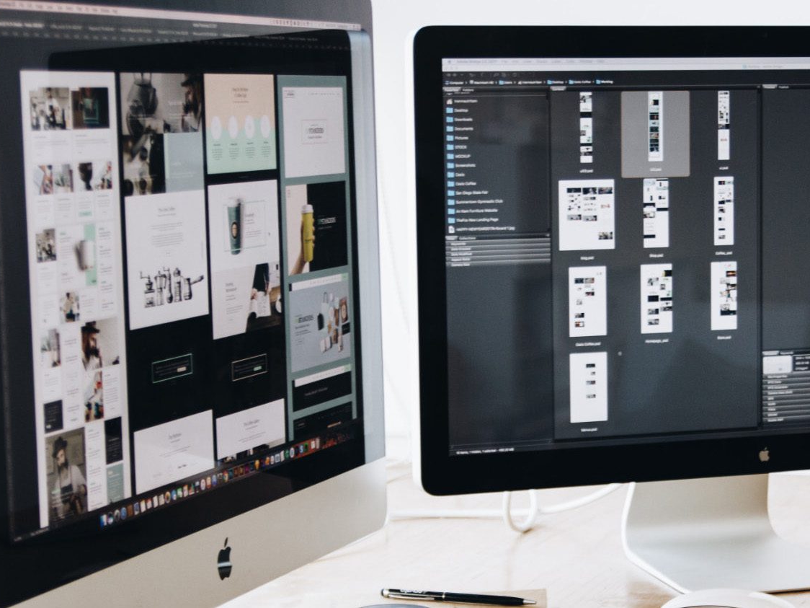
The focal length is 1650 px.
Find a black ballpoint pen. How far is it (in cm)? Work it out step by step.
Location: (455, 597)
Opposite edges: (382, 593), (535, 603)
Size in pixels = √((535 - 382)² + (603 - 593)²) = 153 px
Real size ≈ 11.8 cm
Depth = focal length × real size / size in pixels = 1650 × 11.8 / 153 = 127.3 cm
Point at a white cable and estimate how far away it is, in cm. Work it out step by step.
Location: (506, 510)
Opposite edges: (390, 518), (621, 486)
Size in pixels = √((621 - 390)² + (518 - 486)²) = 233 px
Real size ≈ 20.9 cm
Depth = focal length × real size / size in pixels = 1650 × 20.9 / 233 = 148.0 cm
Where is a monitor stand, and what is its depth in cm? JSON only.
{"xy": [721, 538], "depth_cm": 136.5}
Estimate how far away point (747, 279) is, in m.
1.293
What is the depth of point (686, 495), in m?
1.368
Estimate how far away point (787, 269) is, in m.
1.298
